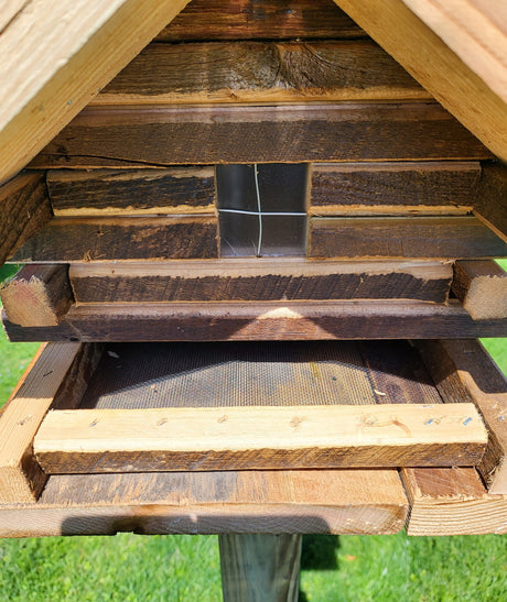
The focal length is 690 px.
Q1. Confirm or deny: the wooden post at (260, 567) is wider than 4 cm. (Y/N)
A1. Y.

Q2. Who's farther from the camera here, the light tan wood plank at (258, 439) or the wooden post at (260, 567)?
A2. The wooden post.

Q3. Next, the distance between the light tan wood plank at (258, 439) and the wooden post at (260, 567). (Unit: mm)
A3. Approx. 280 mm.

